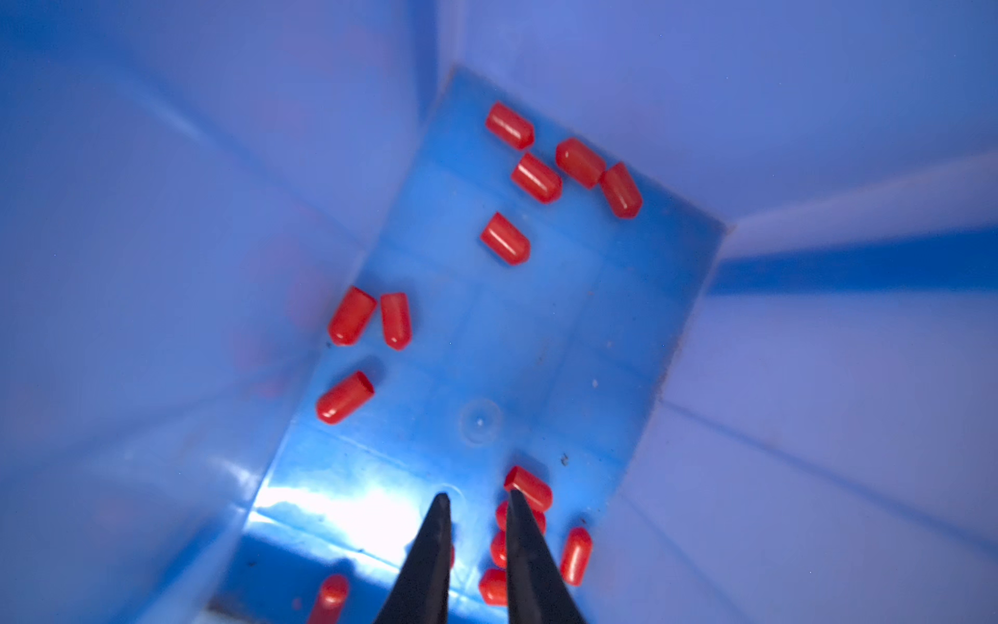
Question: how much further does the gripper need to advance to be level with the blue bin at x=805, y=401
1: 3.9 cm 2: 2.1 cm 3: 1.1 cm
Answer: 3

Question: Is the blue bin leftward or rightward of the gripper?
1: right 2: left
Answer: 1

